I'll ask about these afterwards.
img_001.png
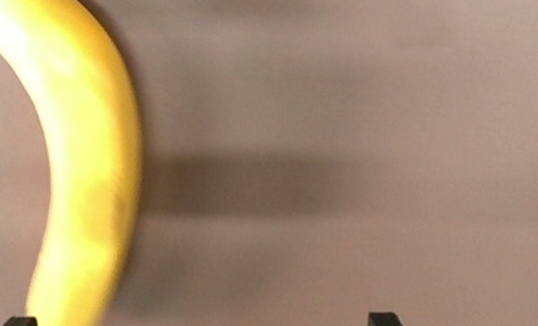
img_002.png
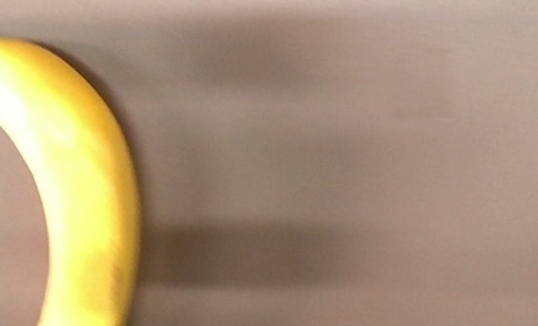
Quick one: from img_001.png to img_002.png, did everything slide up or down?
Down
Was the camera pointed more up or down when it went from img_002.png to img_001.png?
Down
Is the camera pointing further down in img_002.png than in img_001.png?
No
